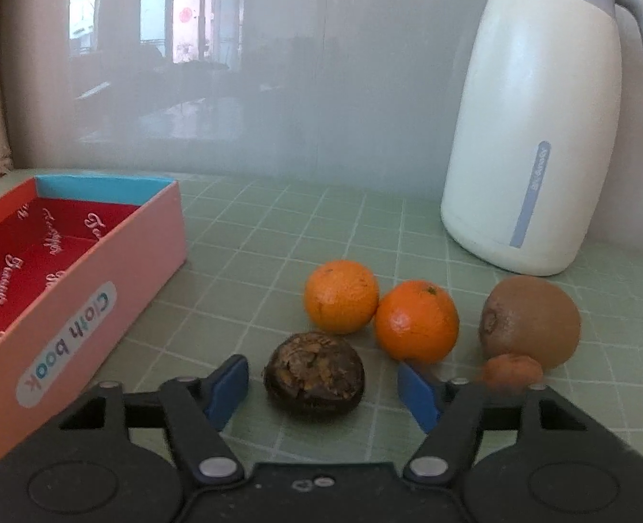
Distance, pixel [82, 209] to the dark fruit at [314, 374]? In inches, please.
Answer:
roughly 9.3 in
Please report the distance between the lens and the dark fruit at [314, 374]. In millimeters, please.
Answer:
roughly 137 mm
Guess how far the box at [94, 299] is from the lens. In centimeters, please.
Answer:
roughly 14.6 cm
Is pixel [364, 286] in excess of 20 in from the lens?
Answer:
no
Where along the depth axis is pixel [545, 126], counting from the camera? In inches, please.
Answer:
roughly 7.3 in
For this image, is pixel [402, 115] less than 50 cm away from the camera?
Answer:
yes
